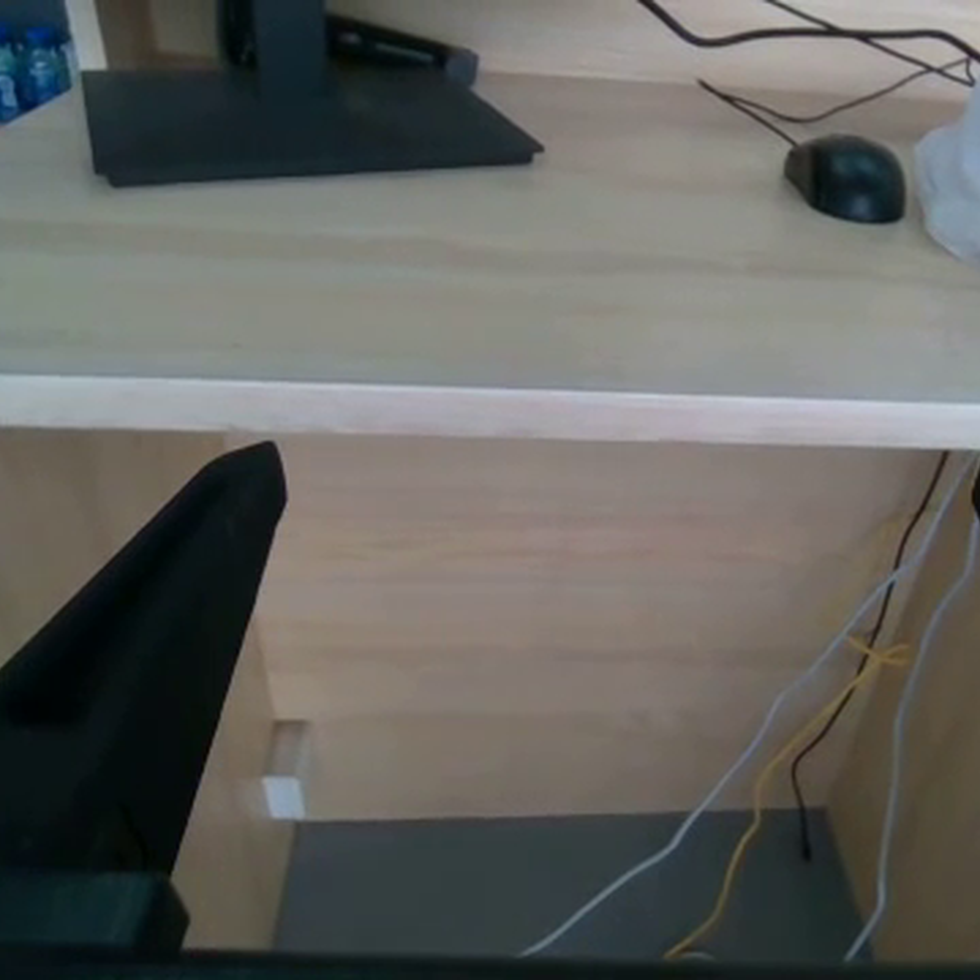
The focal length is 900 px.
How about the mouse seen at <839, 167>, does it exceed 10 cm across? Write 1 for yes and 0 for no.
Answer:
0
